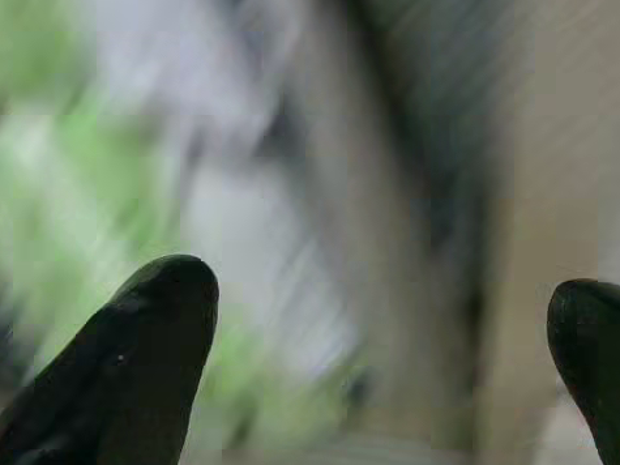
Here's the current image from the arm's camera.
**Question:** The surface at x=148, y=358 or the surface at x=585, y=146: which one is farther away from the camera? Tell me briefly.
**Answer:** The surface at x=585, y=146.

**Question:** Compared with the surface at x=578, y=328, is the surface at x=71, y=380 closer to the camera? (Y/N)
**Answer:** Y

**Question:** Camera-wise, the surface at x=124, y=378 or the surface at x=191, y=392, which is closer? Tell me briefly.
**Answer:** Going with the surface at x=124, y=378.

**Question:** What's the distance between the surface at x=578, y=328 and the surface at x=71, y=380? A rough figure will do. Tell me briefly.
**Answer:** About 80 mm, straight-line.

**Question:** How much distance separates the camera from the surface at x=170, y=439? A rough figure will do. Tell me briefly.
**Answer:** The surface at x=170, y=439 sits about 82 mm away.

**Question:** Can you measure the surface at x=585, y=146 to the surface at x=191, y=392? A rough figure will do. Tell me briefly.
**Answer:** That's roughly 167 mm.

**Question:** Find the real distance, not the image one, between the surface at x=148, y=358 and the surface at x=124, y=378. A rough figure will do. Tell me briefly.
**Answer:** About 6 mm, straight-line.

